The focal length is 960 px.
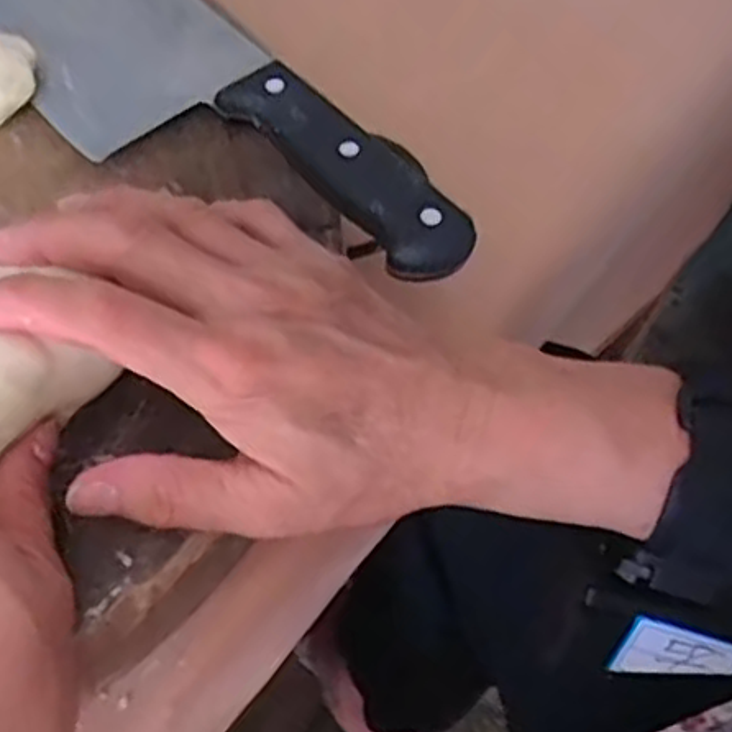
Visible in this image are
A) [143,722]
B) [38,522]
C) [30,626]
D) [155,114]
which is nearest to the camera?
[30,626]

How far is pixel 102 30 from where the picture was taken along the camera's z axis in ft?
1.23

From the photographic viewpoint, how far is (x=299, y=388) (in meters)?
0.26

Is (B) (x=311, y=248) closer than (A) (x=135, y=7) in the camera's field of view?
Yes

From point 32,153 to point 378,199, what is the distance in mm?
131

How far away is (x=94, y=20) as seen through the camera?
377 mm

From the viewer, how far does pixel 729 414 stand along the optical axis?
0.27m

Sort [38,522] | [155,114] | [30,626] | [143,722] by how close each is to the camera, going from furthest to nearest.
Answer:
1. [155,114]
2. [143,722]
3. [38,522]
4. [30,626]

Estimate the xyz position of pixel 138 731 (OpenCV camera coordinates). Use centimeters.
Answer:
(-6.8, 10.9, 28.4)

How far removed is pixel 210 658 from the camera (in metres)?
0.32

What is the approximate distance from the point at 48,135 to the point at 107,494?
6.20 inches

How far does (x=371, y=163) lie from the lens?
0.33 m

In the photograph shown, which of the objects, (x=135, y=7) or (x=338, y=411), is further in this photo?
(x=135, y=7)

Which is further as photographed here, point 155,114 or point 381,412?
point 155,114

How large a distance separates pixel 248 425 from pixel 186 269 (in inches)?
1.92

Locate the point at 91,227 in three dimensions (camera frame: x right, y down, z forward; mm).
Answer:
(-78, -39, 273)

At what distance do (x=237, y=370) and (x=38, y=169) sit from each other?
0.452 feet

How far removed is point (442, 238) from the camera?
0.31 m

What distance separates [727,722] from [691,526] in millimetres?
168

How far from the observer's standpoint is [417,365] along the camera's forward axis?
27.7 centimetres

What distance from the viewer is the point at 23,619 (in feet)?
0.72

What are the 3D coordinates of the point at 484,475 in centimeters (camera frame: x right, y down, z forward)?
(3.4, 3.1, 27.3)

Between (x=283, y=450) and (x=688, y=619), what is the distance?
5.55 inches
